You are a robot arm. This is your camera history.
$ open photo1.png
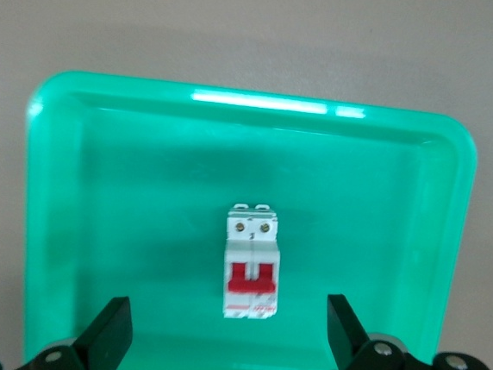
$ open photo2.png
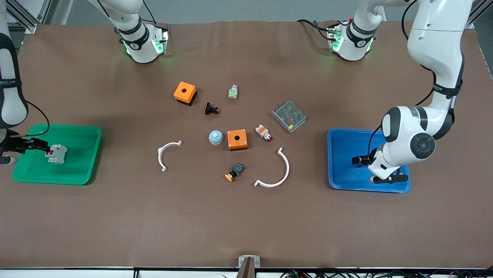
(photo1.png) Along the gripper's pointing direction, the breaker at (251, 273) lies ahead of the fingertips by 2 inches.
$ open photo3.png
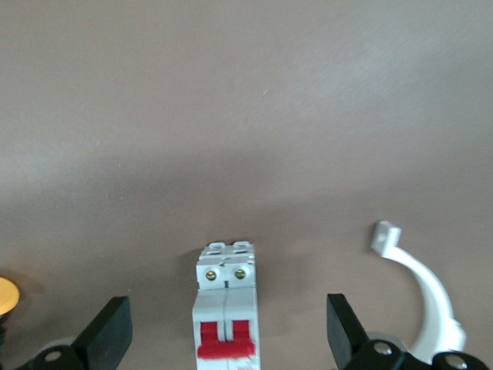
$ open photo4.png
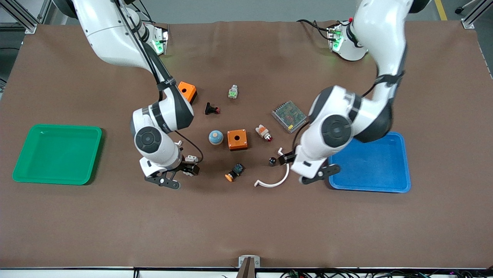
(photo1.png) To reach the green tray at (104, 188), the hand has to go left.
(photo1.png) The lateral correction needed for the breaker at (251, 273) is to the right.
